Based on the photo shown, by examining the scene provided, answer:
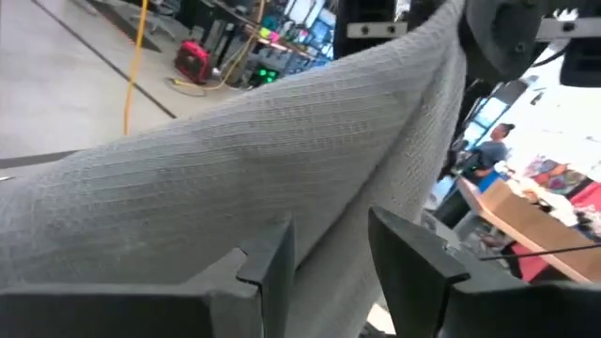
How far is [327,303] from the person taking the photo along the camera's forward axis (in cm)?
12.7

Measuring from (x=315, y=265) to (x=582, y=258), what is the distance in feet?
8.83

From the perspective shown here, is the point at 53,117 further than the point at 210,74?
No

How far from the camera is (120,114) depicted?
251.8 cm

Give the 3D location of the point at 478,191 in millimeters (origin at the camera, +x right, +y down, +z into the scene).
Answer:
(1429, 153, 2460)

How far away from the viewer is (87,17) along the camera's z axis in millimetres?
3849

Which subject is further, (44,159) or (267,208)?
(44,159)

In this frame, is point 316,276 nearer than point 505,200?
Yes

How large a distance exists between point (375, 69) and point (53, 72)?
10.635 ft

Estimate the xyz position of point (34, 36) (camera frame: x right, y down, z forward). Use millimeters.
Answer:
(-2473, -1253, 2774)

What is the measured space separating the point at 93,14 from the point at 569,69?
5.29m

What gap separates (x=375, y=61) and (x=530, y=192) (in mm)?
2402

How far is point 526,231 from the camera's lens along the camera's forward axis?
202.1 centimetres

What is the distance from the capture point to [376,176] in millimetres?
126

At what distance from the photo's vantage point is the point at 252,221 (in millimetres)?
118

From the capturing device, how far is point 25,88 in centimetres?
212.9

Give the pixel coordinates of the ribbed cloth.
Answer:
[236, 178]

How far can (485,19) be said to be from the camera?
0.491ft
